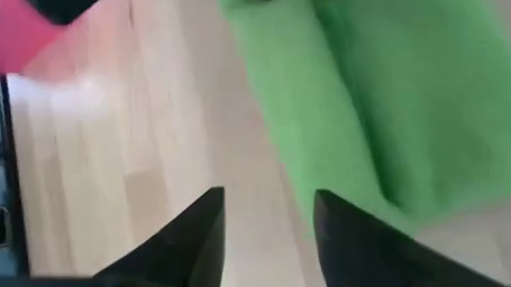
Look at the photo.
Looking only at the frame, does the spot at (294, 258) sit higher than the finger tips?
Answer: no
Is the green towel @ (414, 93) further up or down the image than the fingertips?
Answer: up
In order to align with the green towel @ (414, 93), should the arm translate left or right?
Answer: right
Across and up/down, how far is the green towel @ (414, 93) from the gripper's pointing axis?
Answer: right by 7.3 centimeters, up by 2.1 centimeters
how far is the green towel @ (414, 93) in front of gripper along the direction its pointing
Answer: 7.0 centimeters
